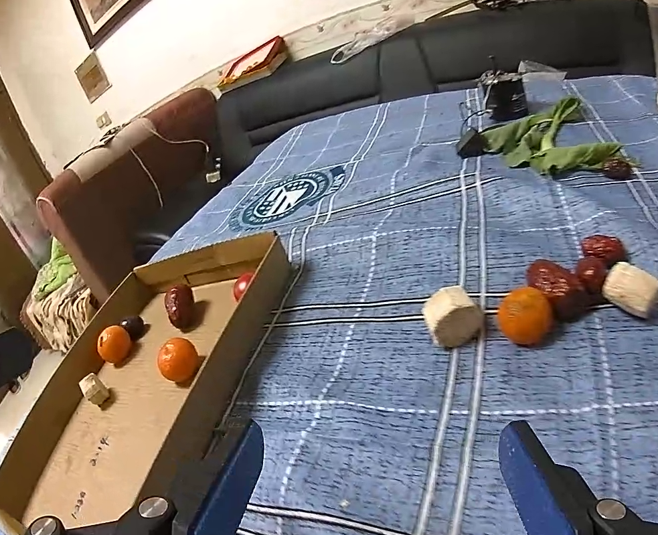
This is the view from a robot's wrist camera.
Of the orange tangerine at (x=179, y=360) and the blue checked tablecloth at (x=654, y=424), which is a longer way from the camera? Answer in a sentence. Comparing the orange tangerine at (x=179, y=360) with the blue checked tablecloth at (x=654, y=424), the object at greater depth is the orange tangerine.
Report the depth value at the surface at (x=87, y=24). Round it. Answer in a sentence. Relative to the camera, the surface at (x=87, y=24) sits at a depth of 188 centimetres.
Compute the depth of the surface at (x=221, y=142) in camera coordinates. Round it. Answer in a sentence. Along the camera's viewing axis, the surface at (x=221, y=142) is 173 centimetres out.
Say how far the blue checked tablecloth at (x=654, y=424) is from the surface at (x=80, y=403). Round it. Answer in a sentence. The 3D distance between the blue checked tablecloth at (x=654, y=424) and the surface at (x=80, y=403) comes to 43 centimetres.
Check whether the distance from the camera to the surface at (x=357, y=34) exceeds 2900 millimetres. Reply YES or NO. NO.
